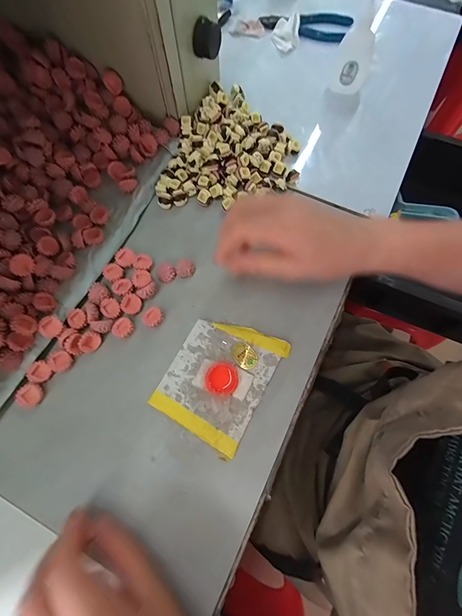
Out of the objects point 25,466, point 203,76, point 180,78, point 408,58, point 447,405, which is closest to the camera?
point 447,405

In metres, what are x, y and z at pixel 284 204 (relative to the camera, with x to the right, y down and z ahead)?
(0.043, -0.082, 0.225)

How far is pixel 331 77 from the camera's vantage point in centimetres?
37.2

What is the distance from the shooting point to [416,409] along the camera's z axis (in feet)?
0.782

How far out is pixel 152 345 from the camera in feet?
0.909

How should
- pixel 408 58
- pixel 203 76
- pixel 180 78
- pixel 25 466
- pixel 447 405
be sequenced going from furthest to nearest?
1. pixel 408 58
2. pixel 203 76
3. pixel 180 78
4. pixel 25 466
5. pixel 447 405

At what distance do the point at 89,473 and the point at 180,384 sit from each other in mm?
106

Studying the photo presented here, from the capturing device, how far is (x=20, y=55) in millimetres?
299

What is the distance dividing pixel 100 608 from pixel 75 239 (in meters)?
0.290

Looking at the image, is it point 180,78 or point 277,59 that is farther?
point 277,59

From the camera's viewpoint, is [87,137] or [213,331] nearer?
[213,331]

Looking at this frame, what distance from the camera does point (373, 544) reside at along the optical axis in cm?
19.5

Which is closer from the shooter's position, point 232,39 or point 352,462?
point 352,462

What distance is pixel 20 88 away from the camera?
0.977 ft

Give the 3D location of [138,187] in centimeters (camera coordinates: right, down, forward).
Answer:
(-10.3, -13.5, 31.7)

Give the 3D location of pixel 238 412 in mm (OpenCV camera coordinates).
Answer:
(7, 96, 258)

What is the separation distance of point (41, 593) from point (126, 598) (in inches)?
2.08

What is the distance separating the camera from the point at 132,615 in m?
0.185

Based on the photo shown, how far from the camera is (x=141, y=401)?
0.262 metres

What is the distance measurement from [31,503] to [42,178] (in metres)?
0.315

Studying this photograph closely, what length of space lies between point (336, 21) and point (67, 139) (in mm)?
417

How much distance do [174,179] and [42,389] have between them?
25.8 centimetres

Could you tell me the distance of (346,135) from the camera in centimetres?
36.2
